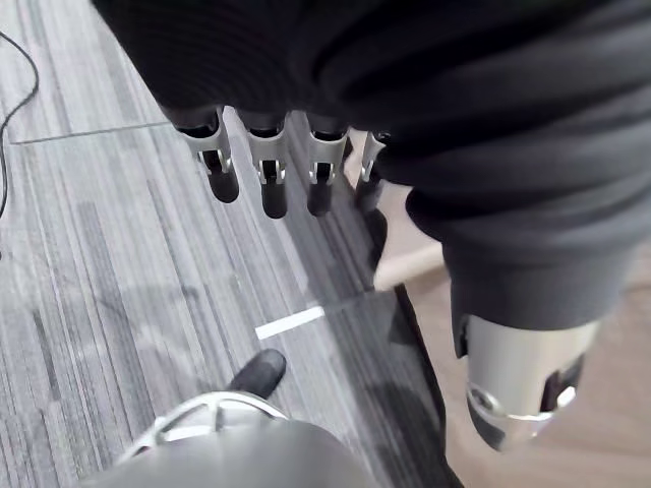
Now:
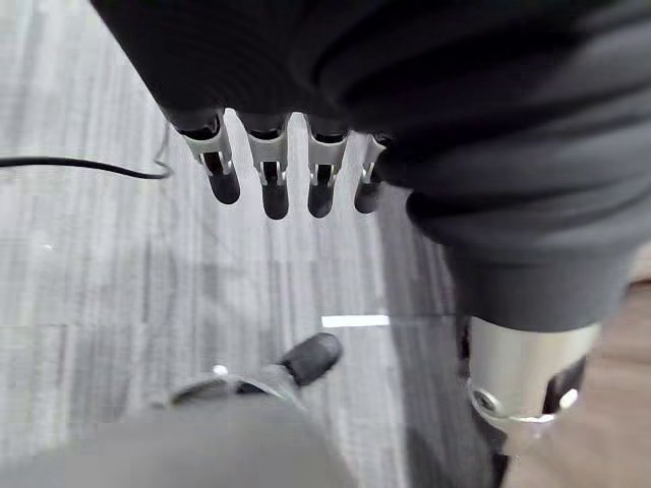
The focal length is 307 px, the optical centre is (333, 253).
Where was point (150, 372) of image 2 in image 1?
[80, 450]
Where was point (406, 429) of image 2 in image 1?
[359, 409]
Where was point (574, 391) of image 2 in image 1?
on the gripper
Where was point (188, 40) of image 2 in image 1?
on the gripper
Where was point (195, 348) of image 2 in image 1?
[125, 407]
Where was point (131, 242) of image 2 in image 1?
[9, 318]
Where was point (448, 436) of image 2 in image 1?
[395, 396]
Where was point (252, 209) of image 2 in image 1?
[147, 242]
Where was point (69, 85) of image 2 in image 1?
out of view
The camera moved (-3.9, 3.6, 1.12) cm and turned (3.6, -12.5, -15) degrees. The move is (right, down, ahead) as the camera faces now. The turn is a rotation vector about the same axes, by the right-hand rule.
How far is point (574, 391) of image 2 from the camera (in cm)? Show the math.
In image 1: it moves with the camera, so can't triangulate
Estimated depth ≈ 6.8 cm
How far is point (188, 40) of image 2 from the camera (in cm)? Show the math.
In image 1: it moves with the camera, so can't triangulate
Estimated depth ≈ 6.3 cm
